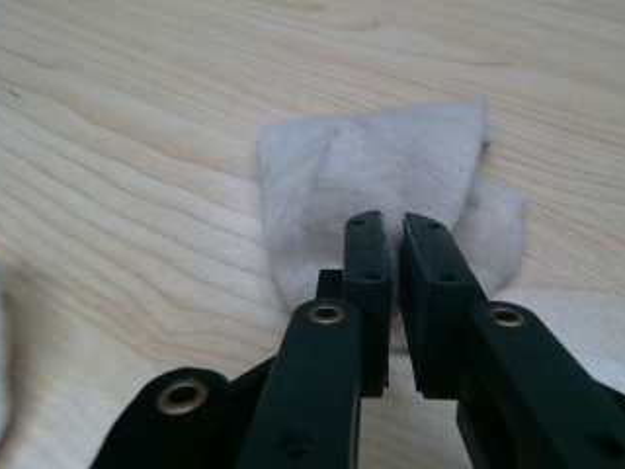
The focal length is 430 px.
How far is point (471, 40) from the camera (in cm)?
20.4
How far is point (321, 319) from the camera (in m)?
0.07
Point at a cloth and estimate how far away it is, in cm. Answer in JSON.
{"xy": [387, 161], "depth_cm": 13.7}
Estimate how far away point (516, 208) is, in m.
0.15
